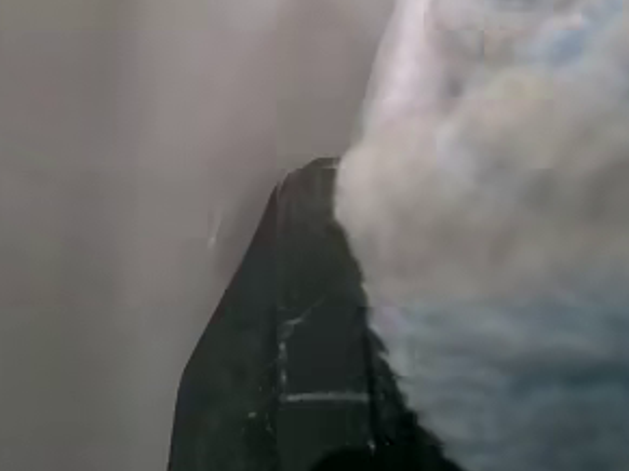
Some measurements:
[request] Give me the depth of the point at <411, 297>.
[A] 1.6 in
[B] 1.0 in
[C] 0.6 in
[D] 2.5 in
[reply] [D]
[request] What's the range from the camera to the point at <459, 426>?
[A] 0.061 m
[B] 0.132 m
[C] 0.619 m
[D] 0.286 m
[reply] [A]
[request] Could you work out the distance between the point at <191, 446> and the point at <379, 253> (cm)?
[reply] 2.0 cm
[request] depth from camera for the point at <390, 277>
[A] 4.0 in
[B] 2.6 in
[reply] [B]
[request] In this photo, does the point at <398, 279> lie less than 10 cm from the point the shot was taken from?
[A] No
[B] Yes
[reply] [B]
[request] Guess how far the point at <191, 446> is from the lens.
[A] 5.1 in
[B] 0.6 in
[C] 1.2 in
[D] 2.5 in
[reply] [D]
